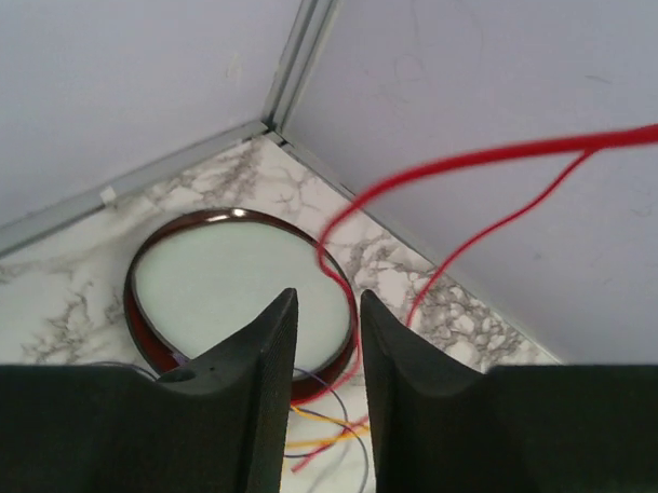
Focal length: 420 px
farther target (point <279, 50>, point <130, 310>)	point <279, 50>
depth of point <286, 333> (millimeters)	112
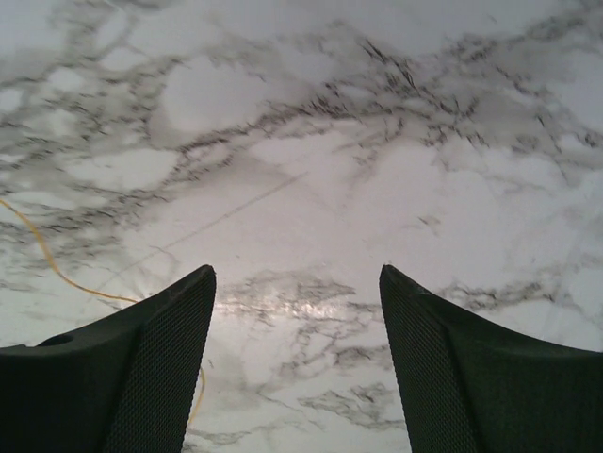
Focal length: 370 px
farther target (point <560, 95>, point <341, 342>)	point <341, 342>
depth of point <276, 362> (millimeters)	273
